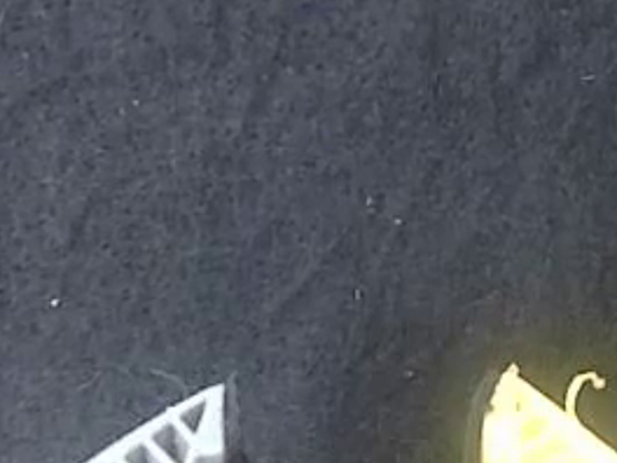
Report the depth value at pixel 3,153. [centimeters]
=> 16.6
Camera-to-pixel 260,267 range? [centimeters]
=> 15.9
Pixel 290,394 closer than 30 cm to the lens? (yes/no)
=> yes
